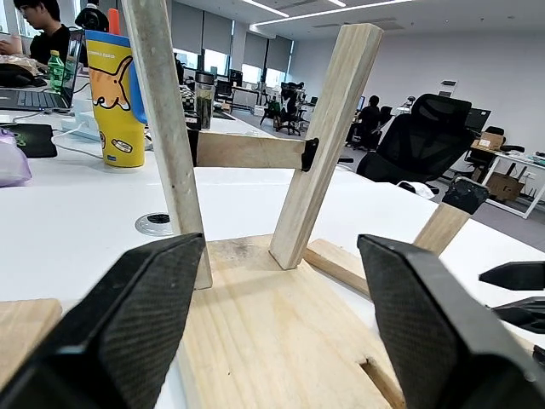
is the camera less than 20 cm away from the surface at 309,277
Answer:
Nope.
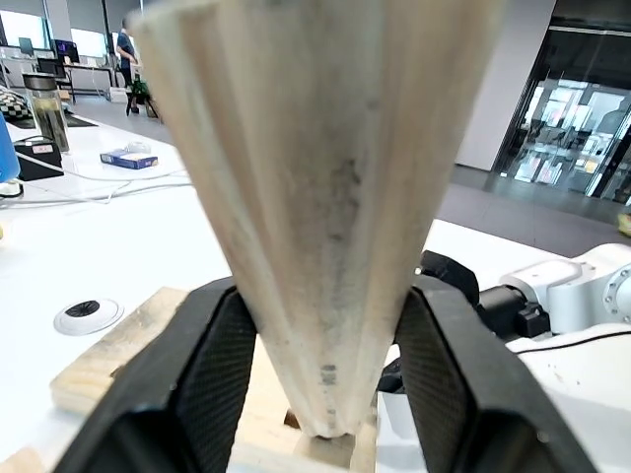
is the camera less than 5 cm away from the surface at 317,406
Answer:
Nope.
